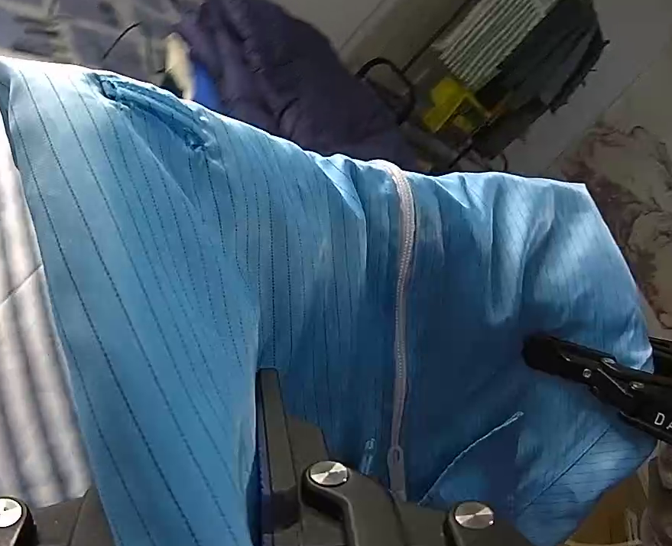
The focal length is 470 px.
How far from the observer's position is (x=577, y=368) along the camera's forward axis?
0.251 m

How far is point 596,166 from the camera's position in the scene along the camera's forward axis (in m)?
2.707

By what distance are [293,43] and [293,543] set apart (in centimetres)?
45.7

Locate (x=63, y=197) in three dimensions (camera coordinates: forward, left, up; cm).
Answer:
(7.2, 4.7, 1.3)

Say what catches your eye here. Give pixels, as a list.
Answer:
- blue jacket (233, 269)

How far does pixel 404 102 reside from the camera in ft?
6.109

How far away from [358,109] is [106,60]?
0.306 m

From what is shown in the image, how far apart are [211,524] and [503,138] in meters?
2.432

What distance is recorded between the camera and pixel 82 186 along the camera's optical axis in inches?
2.91

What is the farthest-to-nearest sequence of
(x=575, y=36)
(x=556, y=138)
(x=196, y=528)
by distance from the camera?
1. (x=556, y=138)
2. (x=575, y=36)
3. (x=196, y=528)

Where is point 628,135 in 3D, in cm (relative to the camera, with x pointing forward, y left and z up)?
(254.3, -195.2, 84.4)

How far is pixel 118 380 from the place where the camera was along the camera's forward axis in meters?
0.064

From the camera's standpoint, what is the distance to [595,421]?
0.807 feet

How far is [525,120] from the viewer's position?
2143 mm

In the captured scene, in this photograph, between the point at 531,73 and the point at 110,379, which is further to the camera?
the point at 531,73

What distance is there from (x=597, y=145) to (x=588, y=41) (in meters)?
1.138

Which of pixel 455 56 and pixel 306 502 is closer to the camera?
pixel 306 502

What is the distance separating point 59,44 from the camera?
43.0 centimetres
